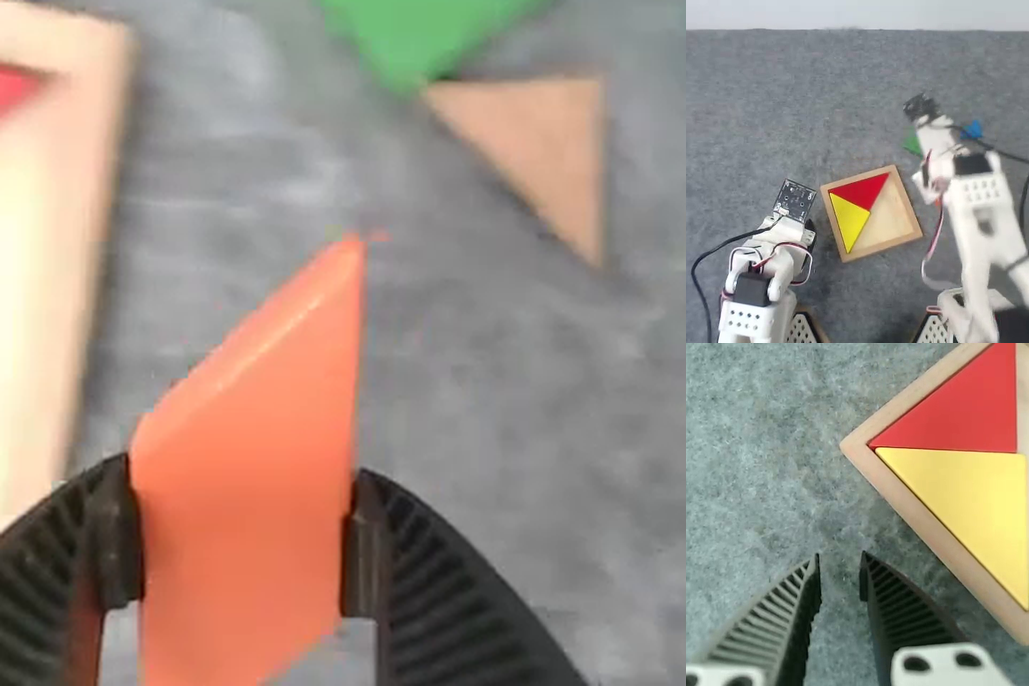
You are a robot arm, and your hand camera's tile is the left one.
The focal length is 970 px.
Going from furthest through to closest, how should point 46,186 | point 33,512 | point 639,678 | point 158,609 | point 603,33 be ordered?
1. point 639,678
2. point 603,33
3. point 46,186
4. point 158,609
5. point 33,512

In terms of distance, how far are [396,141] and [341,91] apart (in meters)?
0.015

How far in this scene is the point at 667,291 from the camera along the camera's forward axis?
20.4cm

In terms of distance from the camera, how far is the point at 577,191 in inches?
7.57

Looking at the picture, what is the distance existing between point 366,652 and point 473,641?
0.111 metres

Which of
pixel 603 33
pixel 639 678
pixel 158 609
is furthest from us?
pixel 639 678

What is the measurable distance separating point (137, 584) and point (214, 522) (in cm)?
1.3

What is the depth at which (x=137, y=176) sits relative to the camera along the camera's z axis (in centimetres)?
18.0

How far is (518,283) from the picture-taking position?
0.651ft

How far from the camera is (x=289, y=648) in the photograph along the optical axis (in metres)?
0.134

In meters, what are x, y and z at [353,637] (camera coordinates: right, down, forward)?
(0.002, 0.060, 0.201)

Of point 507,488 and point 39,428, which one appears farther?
point 507,488

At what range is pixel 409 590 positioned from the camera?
0.344 ft

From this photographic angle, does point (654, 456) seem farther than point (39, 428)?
Yes

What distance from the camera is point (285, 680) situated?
199 mm

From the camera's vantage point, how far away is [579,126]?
190 mm

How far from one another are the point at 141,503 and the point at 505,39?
119 millimetres

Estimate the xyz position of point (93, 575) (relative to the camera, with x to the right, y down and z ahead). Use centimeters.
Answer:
(-2.8, 2.6, 10.6)

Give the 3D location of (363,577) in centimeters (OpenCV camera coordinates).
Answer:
(0.3, 2.9, 12.1)

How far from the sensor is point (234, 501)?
0.123m

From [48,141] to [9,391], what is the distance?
4.7cm

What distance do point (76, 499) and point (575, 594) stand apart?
12.9 cm

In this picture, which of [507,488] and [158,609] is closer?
[158,609]
